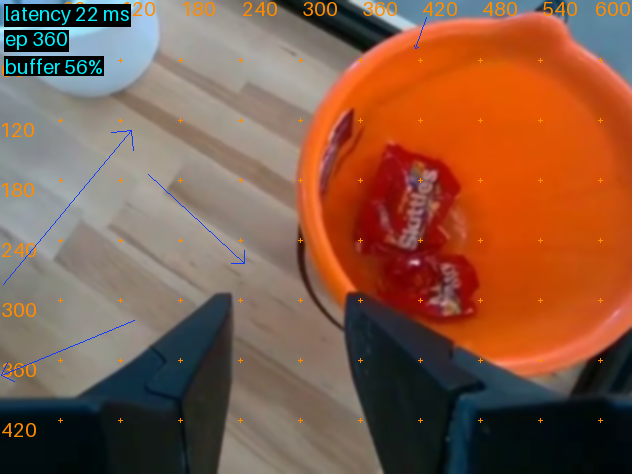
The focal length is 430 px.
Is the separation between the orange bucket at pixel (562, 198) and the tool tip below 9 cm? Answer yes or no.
no
